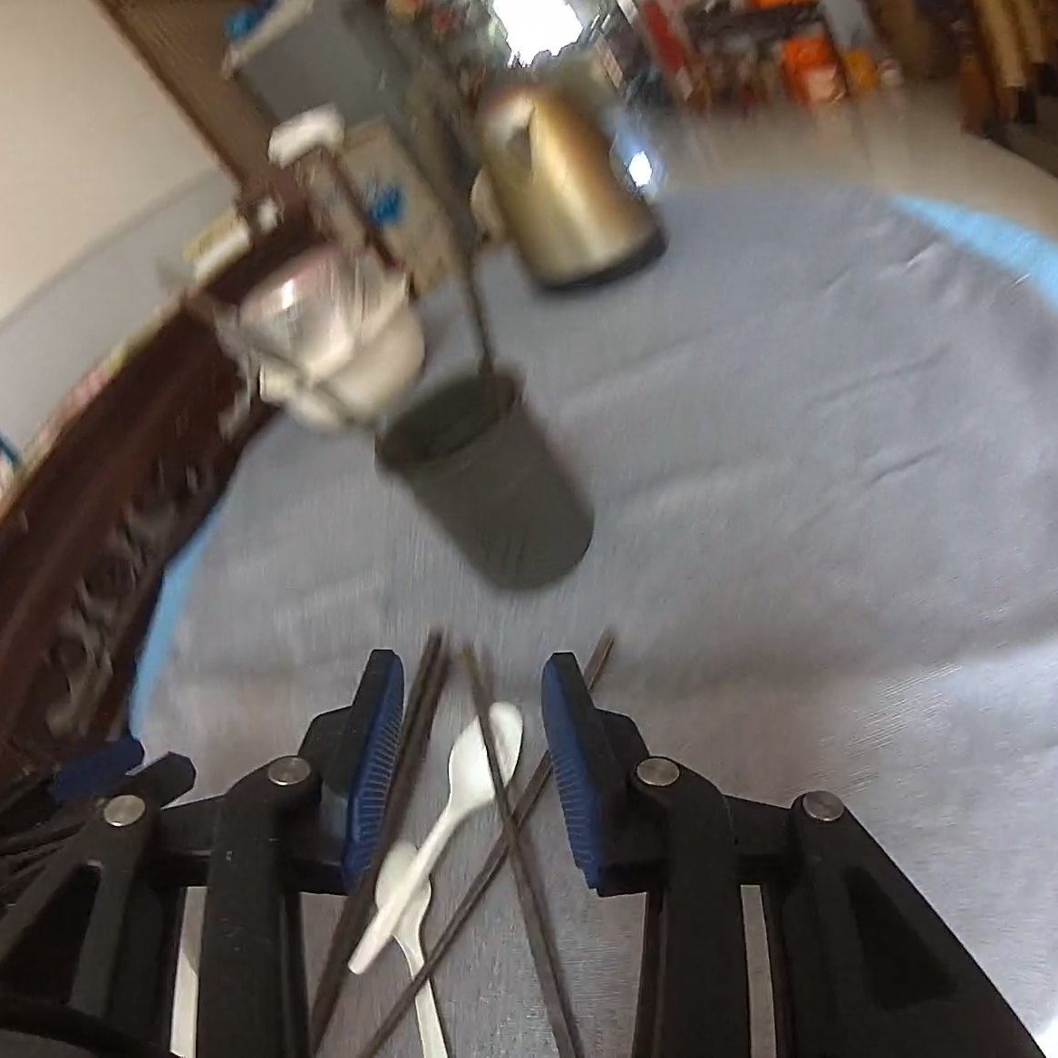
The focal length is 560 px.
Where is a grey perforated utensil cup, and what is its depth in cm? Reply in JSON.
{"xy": [470, 450], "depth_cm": 23.3}
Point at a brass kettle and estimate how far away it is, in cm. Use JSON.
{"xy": [581, 225], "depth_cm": 44.3}
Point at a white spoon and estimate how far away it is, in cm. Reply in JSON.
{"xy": [470, 785], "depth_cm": 23.2}
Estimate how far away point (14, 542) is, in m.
0.390
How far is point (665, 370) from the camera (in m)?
0.361
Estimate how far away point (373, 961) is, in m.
0.191
